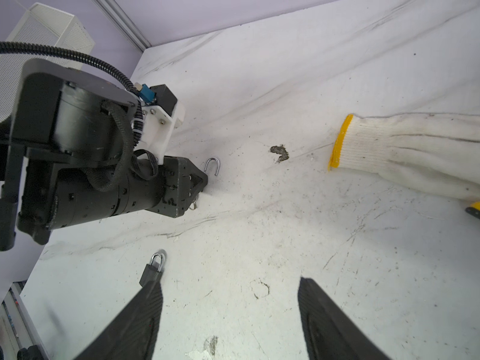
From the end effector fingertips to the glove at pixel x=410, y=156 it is 22.8 cm.
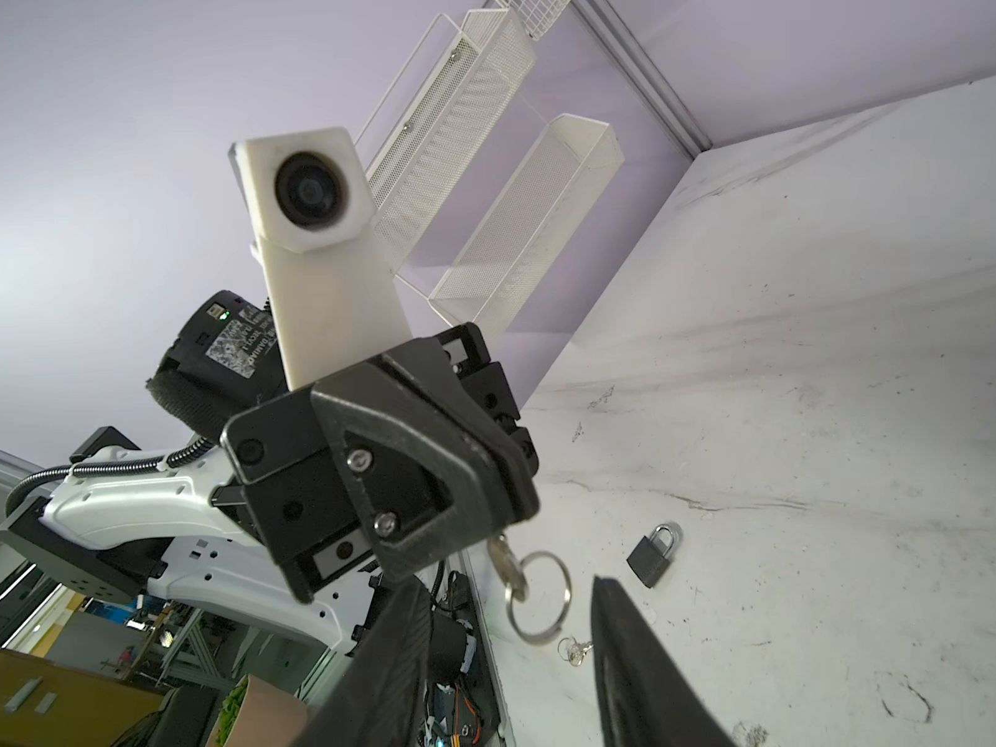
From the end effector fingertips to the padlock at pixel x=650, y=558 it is 32.5 cm.
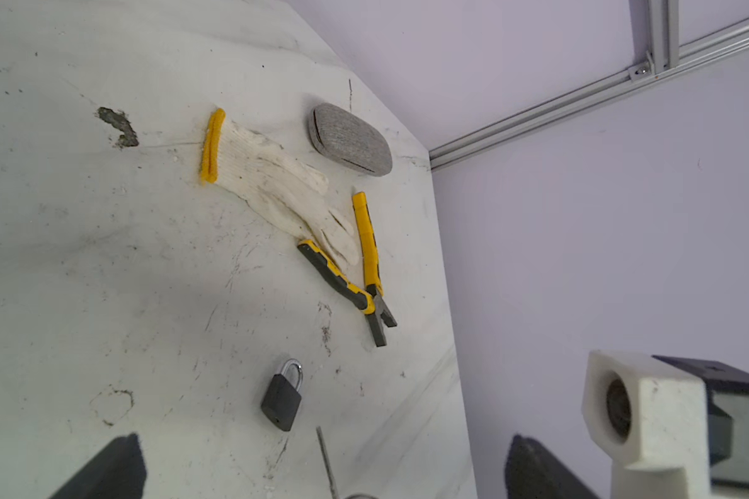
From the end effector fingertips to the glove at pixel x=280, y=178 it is 32.4 cm.
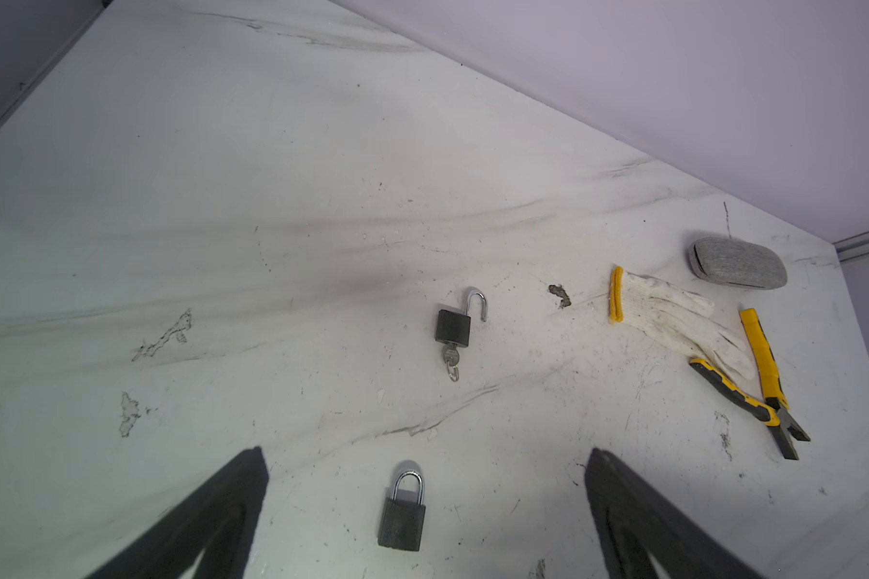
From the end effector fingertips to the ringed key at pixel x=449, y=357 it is 21.4 cm.
